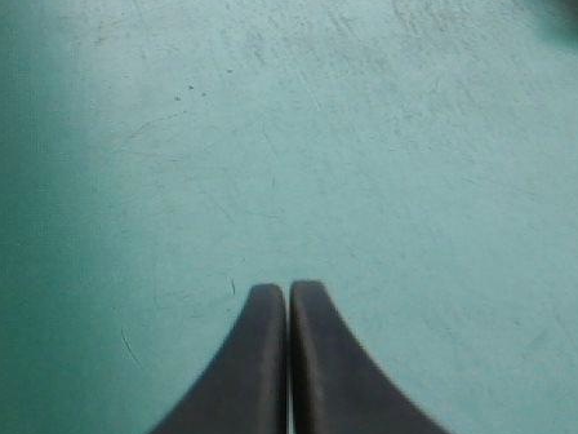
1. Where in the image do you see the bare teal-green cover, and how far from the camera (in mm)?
column 133, row 116, 377mm
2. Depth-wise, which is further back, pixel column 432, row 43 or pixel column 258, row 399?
pixel column 432, row 43
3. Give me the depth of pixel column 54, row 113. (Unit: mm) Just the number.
372
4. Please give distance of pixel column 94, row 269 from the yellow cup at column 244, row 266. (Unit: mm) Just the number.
not found
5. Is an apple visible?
nope
